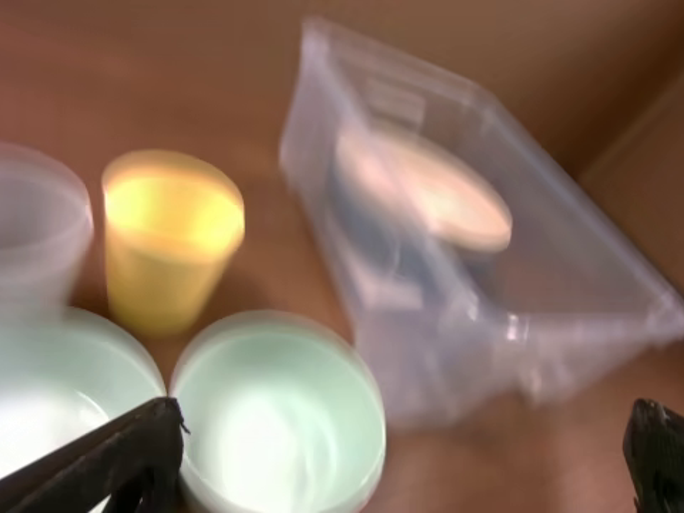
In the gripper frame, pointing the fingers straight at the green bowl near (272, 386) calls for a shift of 87 millimeters left and 136 millimeters down.
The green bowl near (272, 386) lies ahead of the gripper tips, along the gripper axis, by 163 millimeters.
